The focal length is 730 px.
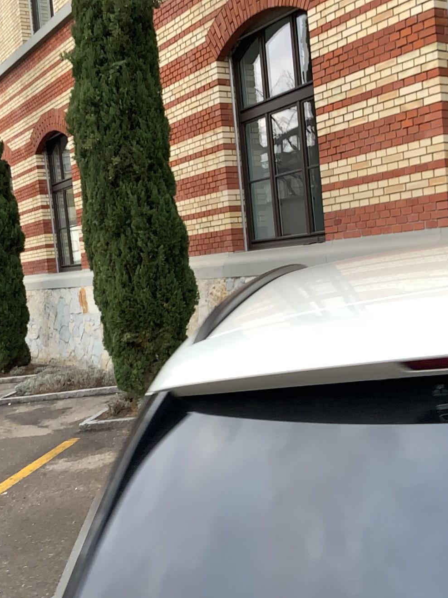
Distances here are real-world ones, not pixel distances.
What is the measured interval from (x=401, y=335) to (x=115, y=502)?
41cm

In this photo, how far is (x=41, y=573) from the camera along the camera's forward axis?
3.83m

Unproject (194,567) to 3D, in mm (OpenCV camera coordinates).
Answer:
(-32, 289, 790)

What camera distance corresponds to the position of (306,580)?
0.72 meters

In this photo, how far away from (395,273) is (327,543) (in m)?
0.58

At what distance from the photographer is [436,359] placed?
773 millimetres

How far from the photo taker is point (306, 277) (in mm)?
1432

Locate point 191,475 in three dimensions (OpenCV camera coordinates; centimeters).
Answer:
(-4, 21, 88)

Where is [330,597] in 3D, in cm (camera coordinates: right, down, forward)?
(10, 29, 71)

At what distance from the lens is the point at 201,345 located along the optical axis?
1.05m

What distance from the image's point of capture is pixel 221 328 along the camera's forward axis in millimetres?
1153

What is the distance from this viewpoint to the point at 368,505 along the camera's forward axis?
75 centimetres

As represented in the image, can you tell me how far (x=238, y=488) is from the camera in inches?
32.7

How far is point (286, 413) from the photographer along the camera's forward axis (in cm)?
88
